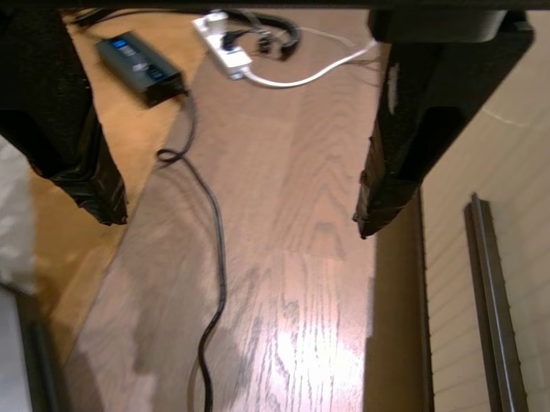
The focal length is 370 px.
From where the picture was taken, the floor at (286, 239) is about 25.0 inches away.
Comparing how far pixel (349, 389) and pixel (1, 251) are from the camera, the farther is pixel (1, 251).
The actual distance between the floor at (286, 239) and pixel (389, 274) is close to 7.0 inches.
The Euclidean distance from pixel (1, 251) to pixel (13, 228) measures 1.7 inches.
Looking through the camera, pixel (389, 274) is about 23.8 inches away.
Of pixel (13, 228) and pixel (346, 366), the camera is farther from pixel (13, 228).
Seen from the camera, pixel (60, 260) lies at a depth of 23.2 inches.
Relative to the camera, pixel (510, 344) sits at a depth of 10.9 inches.
